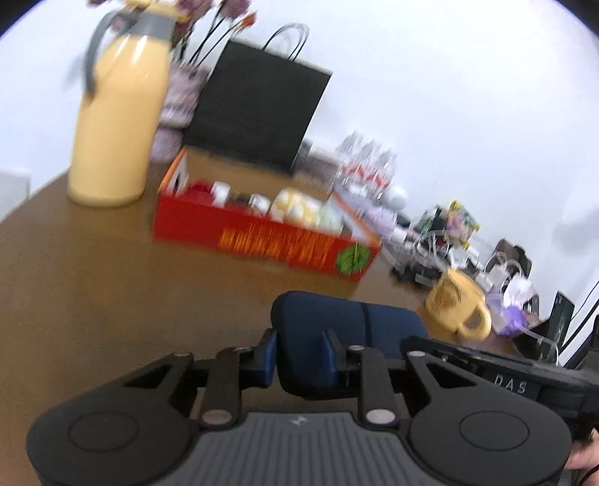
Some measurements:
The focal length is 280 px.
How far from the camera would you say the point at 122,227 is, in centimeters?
30.0 centimeters
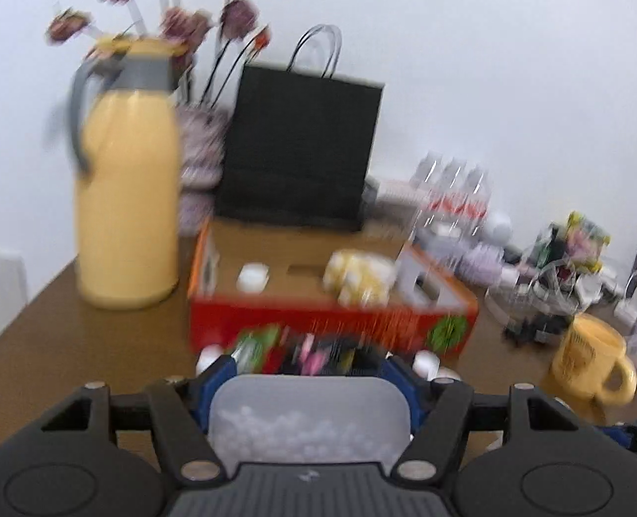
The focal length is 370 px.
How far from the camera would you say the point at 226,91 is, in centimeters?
60.4 centimeters
